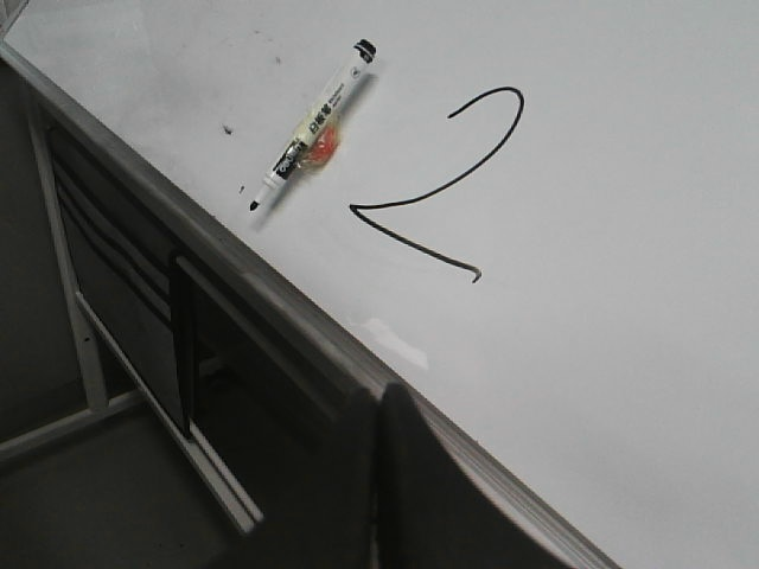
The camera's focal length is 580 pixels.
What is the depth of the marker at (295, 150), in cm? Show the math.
Actual size ~ 13.6 cm
Endpoints: (254, 209), (370, 44)
Apparent size = sqrt((370 - 254)**2 + (209 - 44)**2) = 202 px
Distance from the camera = focal length * actual size / apparent size = 580 * 13.6 / 202 = 39.0 cm
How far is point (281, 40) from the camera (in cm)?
47.6
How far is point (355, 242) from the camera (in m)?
0.367
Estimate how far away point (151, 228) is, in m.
0.608
